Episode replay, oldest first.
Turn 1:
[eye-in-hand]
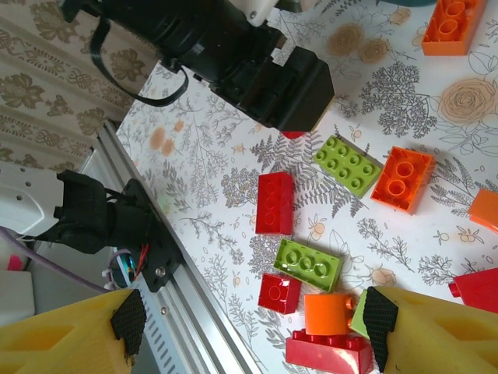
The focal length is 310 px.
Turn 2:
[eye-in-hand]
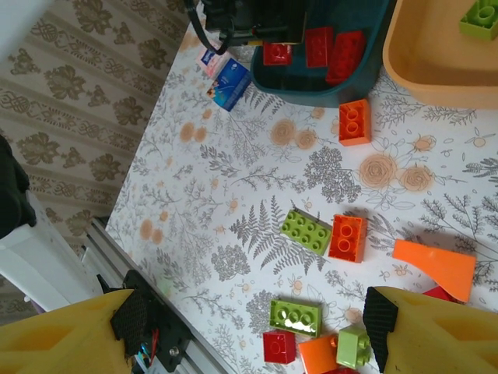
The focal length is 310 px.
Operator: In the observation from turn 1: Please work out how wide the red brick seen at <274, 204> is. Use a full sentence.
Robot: In reality, the red brick seen at <274, 204> is 3.8 centimeters wide.
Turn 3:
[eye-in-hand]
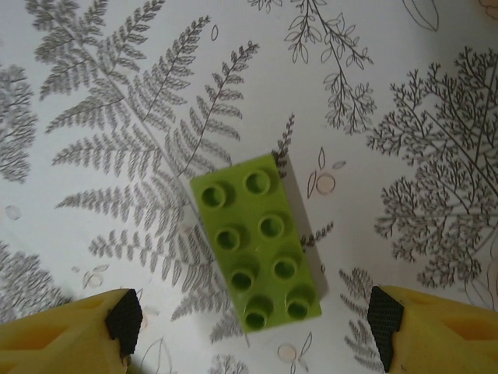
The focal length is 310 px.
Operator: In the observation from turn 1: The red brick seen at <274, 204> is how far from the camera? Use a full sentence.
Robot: The red brick seen at <274, 204> sits 31.0 centimeters from the camera.
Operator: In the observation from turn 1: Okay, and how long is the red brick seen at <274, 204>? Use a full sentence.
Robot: From one end to the other, the red brick seen at <274, 204> is roughly 6.4 centimeters.
